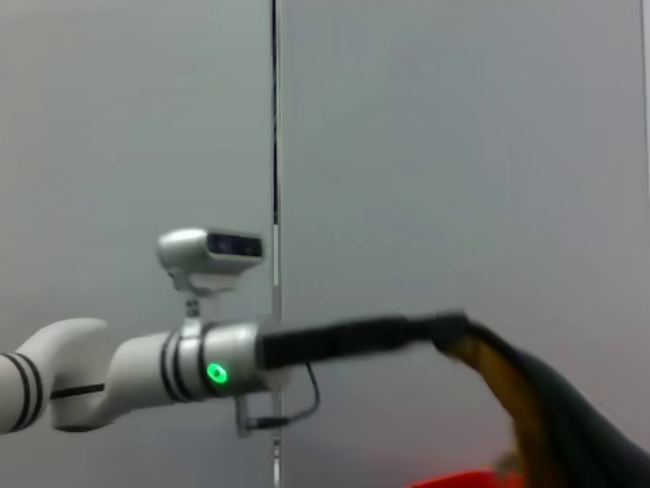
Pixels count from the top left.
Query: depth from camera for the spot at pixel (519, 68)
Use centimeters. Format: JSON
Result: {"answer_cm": 85.9}
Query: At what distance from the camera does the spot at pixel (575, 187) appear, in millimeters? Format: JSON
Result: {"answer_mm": 862}
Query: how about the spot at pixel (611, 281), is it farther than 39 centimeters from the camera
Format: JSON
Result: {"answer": true}
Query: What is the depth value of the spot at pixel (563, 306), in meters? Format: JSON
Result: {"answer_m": 0.850}
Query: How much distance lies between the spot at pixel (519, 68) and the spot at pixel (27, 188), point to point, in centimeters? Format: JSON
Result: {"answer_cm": 50.5}
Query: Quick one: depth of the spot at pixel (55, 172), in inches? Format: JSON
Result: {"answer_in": 30.6}
